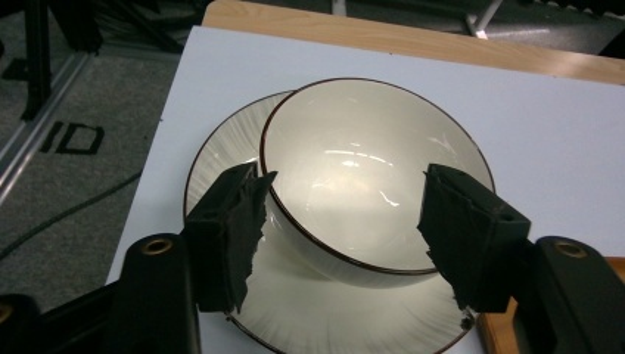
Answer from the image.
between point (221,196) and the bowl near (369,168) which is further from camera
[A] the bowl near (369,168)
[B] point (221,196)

A

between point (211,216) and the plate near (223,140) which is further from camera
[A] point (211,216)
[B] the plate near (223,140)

B

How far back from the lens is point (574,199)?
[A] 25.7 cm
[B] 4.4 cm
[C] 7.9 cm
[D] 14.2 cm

A

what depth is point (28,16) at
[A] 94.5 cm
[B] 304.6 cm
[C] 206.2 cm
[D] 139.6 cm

A

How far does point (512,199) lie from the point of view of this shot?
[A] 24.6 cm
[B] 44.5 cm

A

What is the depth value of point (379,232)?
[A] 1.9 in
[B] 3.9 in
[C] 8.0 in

C

